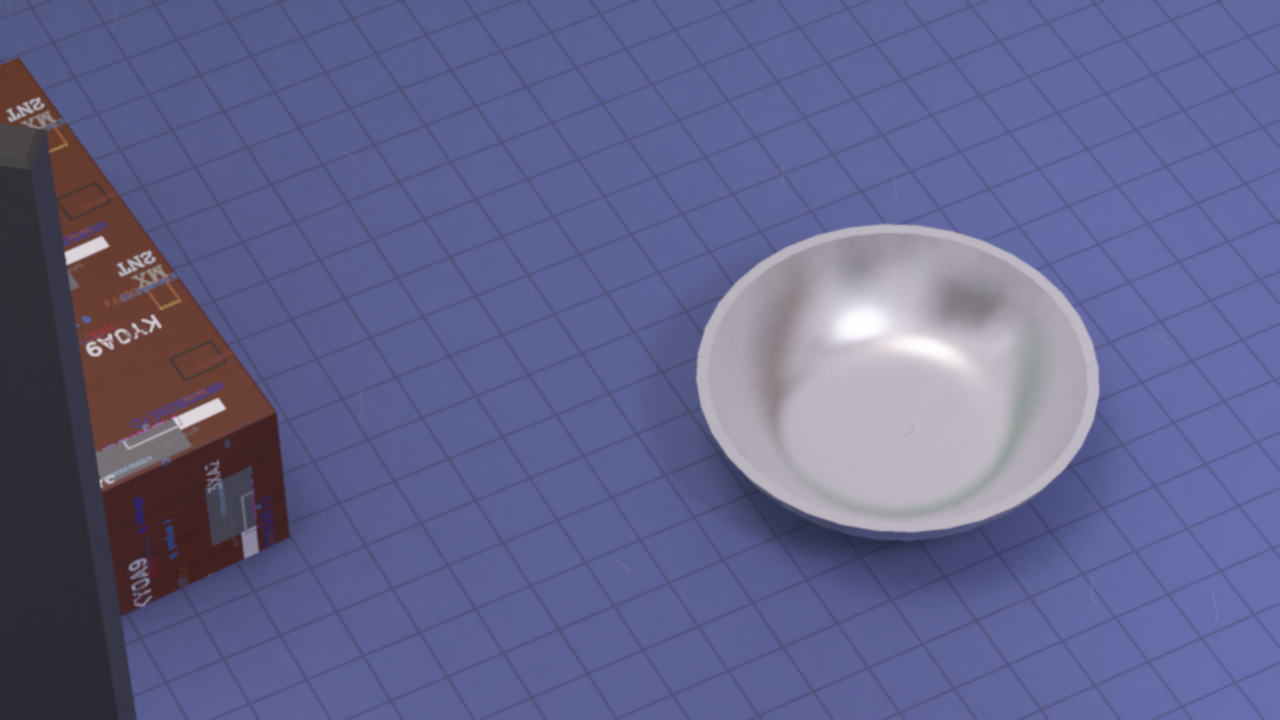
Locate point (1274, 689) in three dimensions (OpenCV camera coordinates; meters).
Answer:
(0.161, 0.084, 1.140)

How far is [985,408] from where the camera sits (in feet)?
3.923

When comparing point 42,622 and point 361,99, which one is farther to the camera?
point 361,99

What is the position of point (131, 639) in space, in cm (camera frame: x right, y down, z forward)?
(-13.0, 7.2, 115.3)

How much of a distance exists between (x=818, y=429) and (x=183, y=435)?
0.571ft

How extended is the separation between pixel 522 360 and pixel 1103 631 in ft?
0.579

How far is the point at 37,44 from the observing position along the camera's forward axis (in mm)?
1291

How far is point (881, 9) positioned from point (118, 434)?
11.38 inches

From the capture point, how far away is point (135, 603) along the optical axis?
3.792 ft

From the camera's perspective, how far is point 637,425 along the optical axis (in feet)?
3.930

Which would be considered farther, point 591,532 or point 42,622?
point 591,532

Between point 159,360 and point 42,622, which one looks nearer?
point 42,622

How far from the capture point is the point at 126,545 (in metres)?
1.137

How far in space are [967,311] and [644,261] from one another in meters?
0.093

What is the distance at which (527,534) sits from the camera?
117.4cm

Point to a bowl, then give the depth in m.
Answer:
[897, 380], 1.202 m

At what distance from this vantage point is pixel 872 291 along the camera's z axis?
1.209 meters

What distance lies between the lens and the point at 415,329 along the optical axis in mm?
1220
